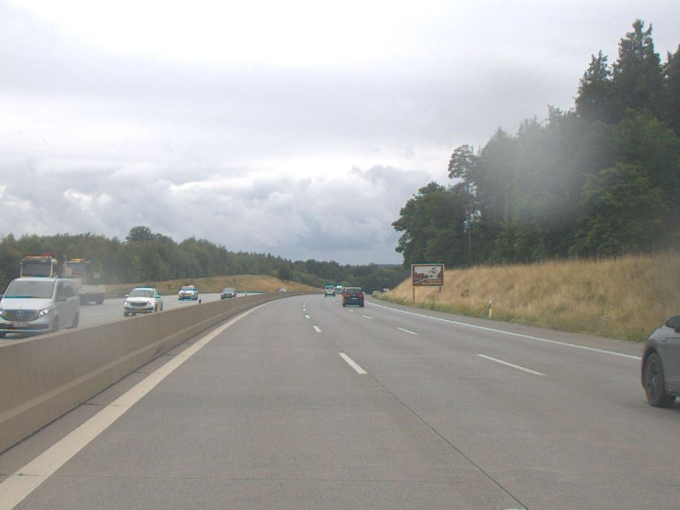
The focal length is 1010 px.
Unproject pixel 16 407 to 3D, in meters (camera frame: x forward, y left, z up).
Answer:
(9.82, 3.19, -1.43)

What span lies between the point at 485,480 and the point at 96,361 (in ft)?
25.3

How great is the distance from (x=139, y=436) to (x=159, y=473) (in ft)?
6.81

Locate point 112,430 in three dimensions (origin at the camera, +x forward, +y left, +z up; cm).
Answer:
(1066, 242, -178)

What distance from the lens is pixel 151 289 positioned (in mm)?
58459

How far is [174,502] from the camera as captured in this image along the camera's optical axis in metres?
7.22

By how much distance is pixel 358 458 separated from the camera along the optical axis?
934cm

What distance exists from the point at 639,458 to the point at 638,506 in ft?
7.34

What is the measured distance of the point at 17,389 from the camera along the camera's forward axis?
10.0 m

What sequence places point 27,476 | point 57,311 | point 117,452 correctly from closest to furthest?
point 27,476
point 117,452
point 57,311

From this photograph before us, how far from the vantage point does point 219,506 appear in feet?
23.4

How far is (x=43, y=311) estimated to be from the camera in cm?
3322

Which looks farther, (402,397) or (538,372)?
(538,372)

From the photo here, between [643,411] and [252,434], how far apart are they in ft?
18.6

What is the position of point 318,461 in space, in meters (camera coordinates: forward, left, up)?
(9.10, 0.20, -1.78)

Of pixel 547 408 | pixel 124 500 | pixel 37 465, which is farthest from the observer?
pixel 547 408

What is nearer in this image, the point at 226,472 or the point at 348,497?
the point at 348,497

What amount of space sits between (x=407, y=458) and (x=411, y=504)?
194cm

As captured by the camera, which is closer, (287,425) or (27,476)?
(27,476)

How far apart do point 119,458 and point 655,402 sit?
8657 mm

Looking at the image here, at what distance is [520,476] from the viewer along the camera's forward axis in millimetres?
8653

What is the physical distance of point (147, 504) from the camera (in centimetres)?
714

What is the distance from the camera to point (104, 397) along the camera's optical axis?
13.9m
